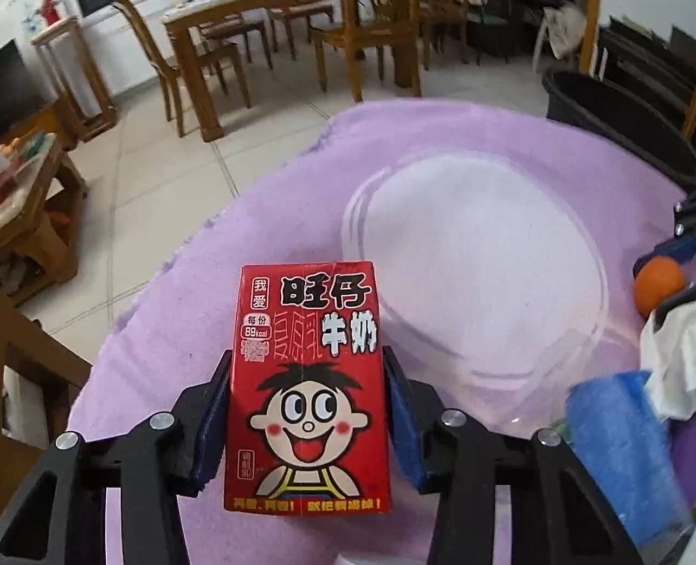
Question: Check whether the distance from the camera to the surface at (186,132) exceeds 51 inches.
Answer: Yes.

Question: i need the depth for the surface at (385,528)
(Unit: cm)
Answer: Approx. 10.1 centimeters.

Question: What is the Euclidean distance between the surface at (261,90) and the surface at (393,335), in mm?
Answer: Approx. 2318 millimeters.

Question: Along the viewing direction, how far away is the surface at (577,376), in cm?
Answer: Approx. 13.3 centimeters.

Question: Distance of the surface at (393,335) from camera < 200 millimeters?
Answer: Yes.

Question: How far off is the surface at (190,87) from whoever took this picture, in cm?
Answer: Approx. 131.4 centimeters.

